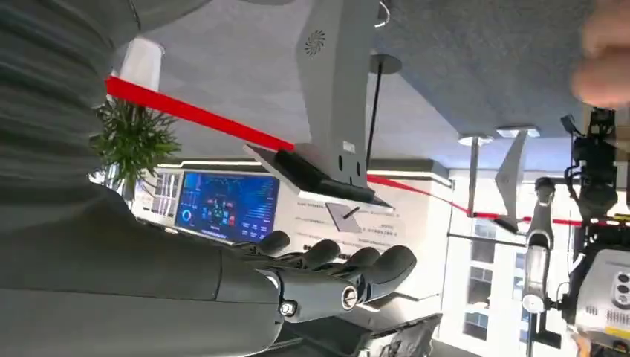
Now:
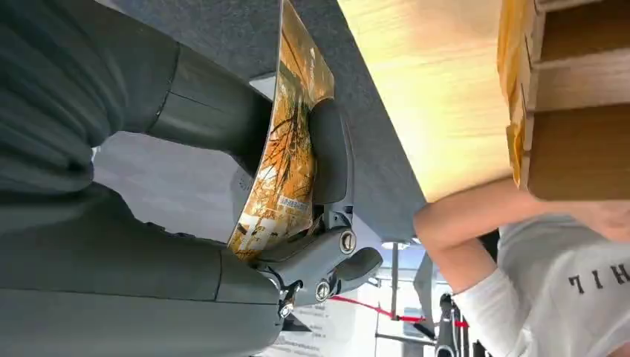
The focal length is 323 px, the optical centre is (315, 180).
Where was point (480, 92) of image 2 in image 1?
out of view
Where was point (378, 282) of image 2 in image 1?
[452, 184]
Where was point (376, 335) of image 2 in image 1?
[448, 234]
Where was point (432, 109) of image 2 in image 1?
out of view
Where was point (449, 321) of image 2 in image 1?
[546, 206]
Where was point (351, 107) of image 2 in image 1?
out of view
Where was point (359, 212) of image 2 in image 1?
[436, 102]
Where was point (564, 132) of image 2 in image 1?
out of view
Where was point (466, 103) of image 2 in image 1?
out of view
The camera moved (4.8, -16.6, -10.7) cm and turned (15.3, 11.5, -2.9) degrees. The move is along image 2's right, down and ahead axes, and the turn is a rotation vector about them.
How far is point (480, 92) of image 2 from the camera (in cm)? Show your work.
In image 1: out of view, so can't triangulate
Depth by eye: about 31.3 cm
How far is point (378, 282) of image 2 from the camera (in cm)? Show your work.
In image 1: (452, 184)
Lens distortion: small
With the camera's turn undone = (452, 184) rotated by (-15.3, -11.5, 2.9) degrees = (382, 275)
Parallax in y = 275 - 282 = -7 px, too small to triangulate
Depth by eye: about 601.2 cm
